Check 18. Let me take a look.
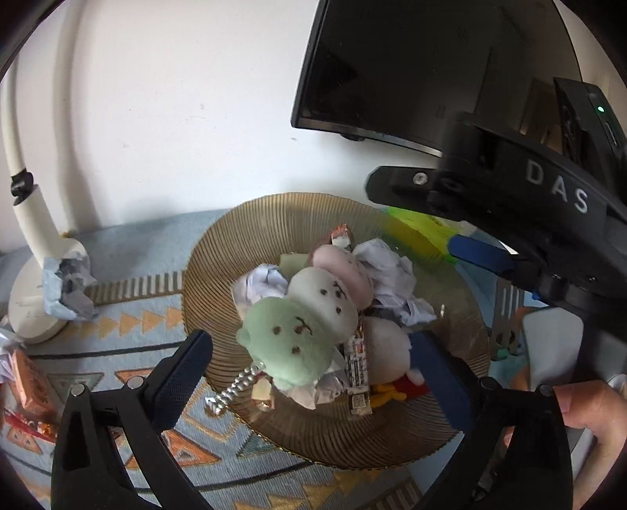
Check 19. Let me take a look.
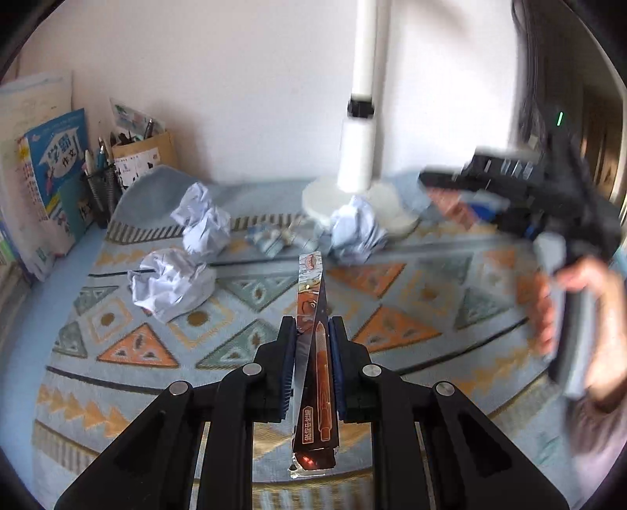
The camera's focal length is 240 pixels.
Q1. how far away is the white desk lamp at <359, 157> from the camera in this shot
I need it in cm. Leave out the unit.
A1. 32.2

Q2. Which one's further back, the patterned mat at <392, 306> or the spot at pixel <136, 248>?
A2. spot at pixel <136, 248>

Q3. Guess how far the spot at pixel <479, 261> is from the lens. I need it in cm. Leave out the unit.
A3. 23.4

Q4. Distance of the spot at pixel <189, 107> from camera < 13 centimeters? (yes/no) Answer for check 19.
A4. no

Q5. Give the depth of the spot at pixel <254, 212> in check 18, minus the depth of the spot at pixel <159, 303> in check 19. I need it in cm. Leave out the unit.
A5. 5.9

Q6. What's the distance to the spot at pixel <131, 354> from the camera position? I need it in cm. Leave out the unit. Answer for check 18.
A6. 16.6

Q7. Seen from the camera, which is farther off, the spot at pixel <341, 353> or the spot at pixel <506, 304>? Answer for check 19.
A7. spot at pixel <506, 304>

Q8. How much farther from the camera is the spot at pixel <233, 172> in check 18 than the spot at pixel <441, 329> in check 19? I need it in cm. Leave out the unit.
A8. 13.4

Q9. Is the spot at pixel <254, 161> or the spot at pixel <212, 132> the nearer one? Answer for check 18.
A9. spot at pixel <212, 132>

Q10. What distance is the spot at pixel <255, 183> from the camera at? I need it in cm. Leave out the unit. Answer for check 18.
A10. 32.7

